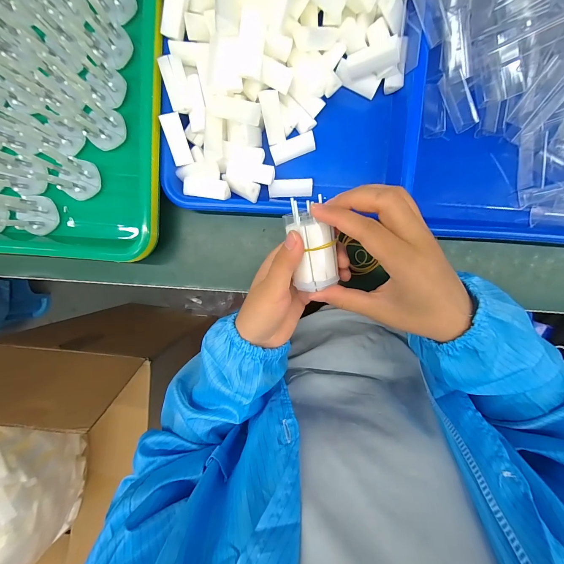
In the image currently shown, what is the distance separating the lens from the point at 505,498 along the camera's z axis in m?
0.190

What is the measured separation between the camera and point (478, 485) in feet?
0.653

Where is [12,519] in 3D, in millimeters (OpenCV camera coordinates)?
(-366, 322, 397)

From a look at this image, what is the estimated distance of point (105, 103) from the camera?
0.284 meters

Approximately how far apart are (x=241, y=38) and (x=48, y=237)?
268mm

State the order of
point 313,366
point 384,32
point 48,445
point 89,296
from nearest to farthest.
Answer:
point 384,32 < point 313,366 < point 48,445 < point 89,296

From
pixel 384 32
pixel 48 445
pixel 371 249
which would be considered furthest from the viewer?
pixel 48 445

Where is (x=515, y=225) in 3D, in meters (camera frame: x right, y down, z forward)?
(0.247, -0.060, 0.311)

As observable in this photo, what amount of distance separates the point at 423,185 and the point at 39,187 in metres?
0.397

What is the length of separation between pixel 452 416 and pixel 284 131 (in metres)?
0.306

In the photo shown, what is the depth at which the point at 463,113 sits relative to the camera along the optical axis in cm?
29.6

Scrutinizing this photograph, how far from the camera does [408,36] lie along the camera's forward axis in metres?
0.281

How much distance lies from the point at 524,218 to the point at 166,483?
1.430 ft

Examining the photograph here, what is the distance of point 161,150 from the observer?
0.288 meters

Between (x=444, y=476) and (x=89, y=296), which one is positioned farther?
(x=89, y=296)

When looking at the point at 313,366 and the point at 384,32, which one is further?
the point at 313,366

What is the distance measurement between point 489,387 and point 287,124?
302 millimetres

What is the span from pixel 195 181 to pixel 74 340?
19.68 inches

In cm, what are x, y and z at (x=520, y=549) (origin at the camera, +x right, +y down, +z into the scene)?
(13.4, 15.0, 16.5)

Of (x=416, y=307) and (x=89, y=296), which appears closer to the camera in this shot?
(x=416, y=307)

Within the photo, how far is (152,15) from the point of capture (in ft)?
0.873

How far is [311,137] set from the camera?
11.69 inches

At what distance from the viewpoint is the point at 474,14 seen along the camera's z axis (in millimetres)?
262
